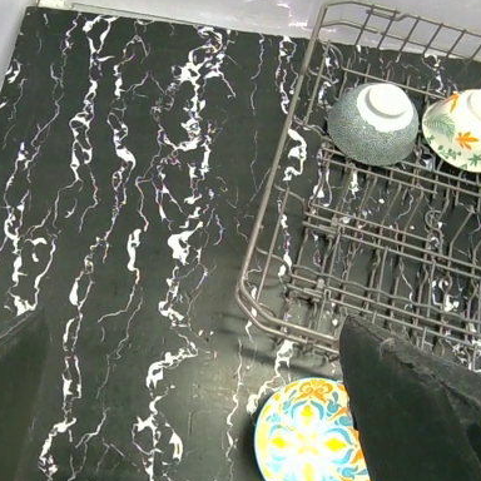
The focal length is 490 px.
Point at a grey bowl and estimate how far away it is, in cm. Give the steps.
Position in the image: (365, 143)
Opposite edges: (333, 106), (414, 146)
Span in the image = √((414 - 333)² + (146 - 106)²) = 90 px
Actual span ≈ 11.2 cm
Depth = focal length · actual span / span in the image = 490 · 11.2 / 90 = 61.0 cm
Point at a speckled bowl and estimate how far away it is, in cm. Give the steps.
Position in the image: (373, 120)
Opposite edges: (328, 124), (417, 124)
Span in the image = 417 - 328 = 89 px
Actual span ≈ 10.6 cm
Depth = focal length · actual span / span in the image = 490 · 10.6 / 89 = 58.4 cm
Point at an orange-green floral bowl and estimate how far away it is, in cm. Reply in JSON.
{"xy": [310, 456], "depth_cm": 48.4}
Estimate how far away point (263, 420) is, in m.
0.46
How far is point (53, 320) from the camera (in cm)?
52.9
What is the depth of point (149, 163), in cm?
61.0
